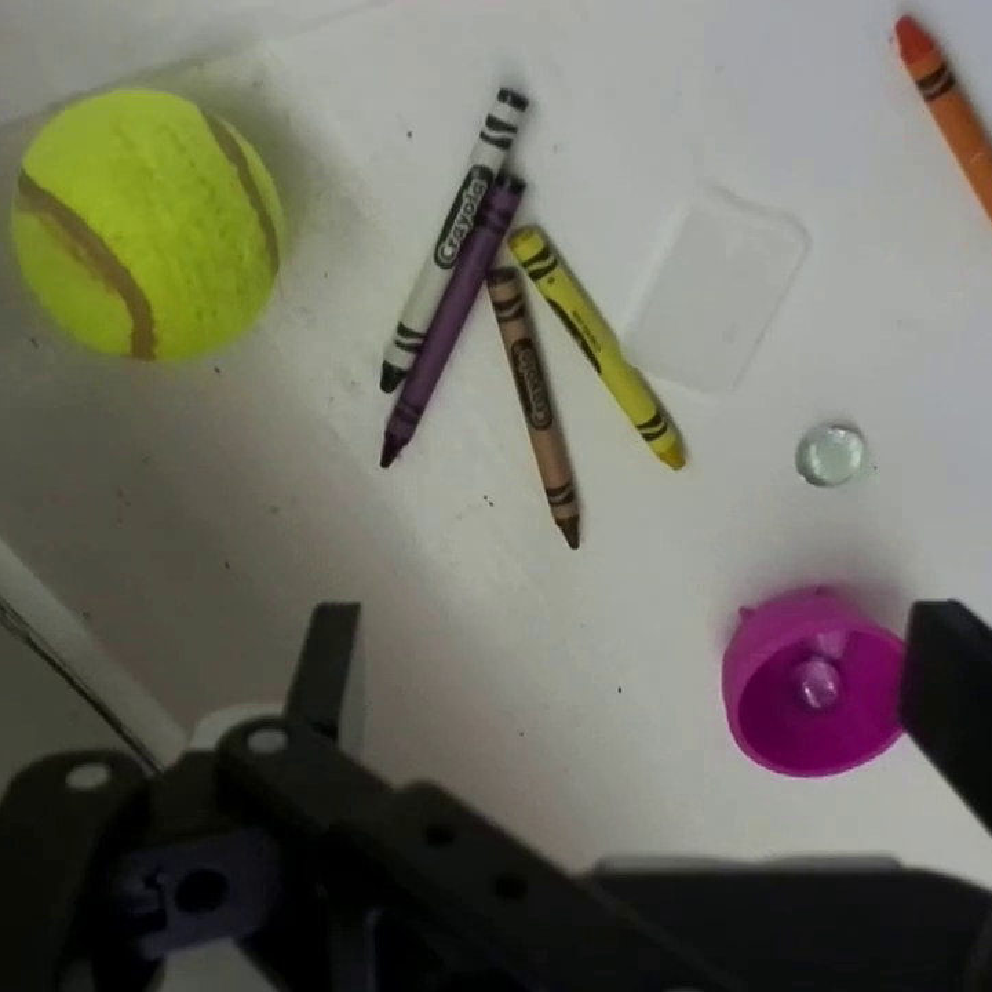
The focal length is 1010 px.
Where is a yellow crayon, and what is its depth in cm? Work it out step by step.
Location: (600, 353)
Opposite edges: (518, 230), (684, 463)
Span in the image = √((684 − 518)² + (463 − 230)²) = 286 px
Physical span ≈ 8.5 cm
Depth = focal length × physical span / span in the image = 1010 × 8.5 / 286 = 30.0 cm
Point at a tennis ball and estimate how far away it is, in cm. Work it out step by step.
Location: (152, 226)
Opposite edges: (14, 197), (282, 253)
Span in the image = √((282 − 14)² + (253 − 197)²) = 274 px
Physical span ≈ 5.8 cm
Depth = focal length × physical span / span in the image = 1010 × 5.8 / 274 = 21.4 cm
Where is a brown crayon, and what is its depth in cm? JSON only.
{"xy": [533, 405], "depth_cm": 28.9}
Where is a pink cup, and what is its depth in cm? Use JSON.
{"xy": [805, 704], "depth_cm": 32.0}
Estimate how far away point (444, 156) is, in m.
0.266
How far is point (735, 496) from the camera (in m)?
0.309
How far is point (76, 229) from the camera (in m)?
0.211
